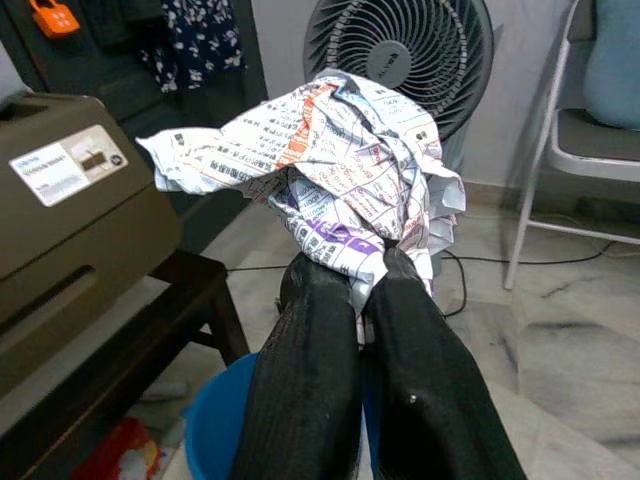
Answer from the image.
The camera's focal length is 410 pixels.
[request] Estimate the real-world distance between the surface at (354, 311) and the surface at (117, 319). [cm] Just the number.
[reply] 55.7
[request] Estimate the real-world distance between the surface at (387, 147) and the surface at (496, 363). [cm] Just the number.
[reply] 91.1
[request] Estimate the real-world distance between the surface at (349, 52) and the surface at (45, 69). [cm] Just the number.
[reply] 63.8
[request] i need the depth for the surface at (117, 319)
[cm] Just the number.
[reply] 54.3
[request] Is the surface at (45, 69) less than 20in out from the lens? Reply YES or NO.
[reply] NO
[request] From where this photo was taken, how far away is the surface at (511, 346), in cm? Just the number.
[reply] 90.6
